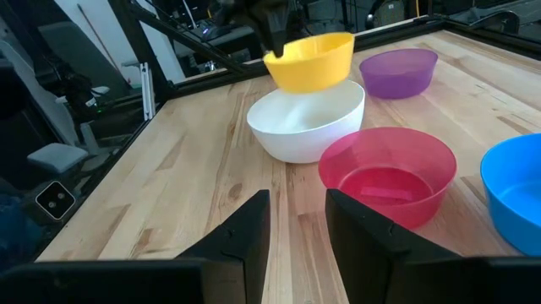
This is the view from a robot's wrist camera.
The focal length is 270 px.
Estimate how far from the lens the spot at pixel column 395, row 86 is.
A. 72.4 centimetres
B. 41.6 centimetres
B
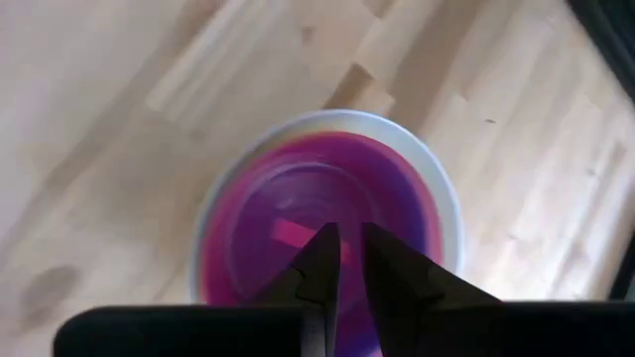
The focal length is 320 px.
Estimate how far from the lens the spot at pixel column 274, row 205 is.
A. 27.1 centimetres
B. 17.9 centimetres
B
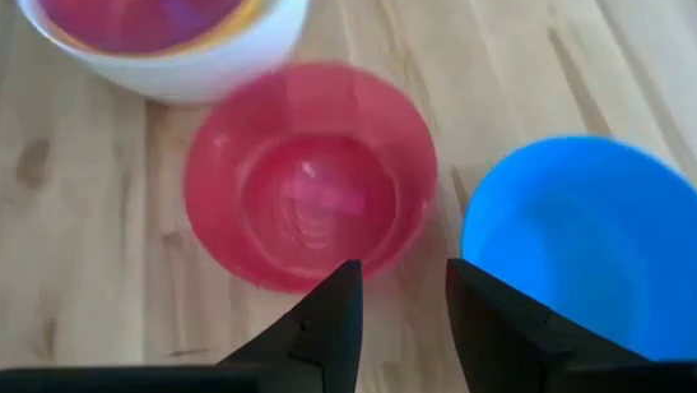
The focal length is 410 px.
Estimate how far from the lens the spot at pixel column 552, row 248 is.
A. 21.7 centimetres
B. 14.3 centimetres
A
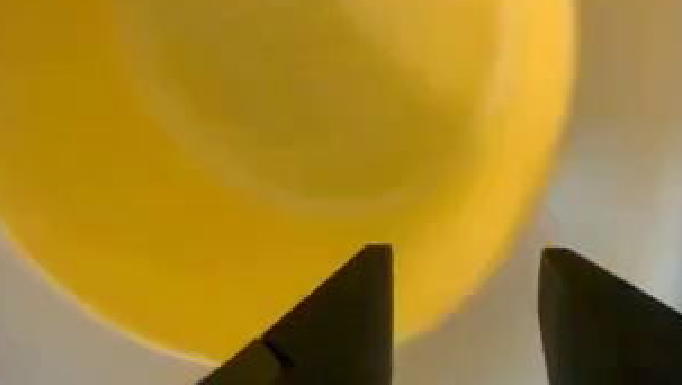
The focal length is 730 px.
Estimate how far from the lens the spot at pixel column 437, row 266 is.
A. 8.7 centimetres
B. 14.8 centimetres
B
